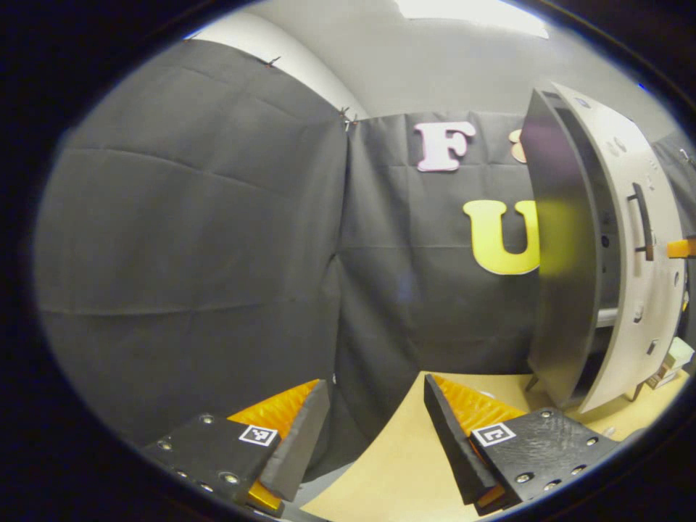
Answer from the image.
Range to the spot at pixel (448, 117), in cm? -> Roughly 94.7 centimetres.
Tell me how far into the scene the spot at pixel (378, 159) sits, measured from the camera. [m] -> Roughly 1.067 metres.
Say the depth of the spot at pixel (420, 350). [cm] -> Roughly 88.4 centimetres.
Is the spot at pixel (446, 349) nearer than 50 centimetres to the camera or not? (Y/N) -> N.
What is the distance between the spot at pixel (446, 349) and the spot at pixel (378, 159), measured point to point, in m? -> Roughly 1.065 metres.
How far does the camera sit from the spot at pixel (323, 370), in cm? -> Roughly 88.0 centimetres.
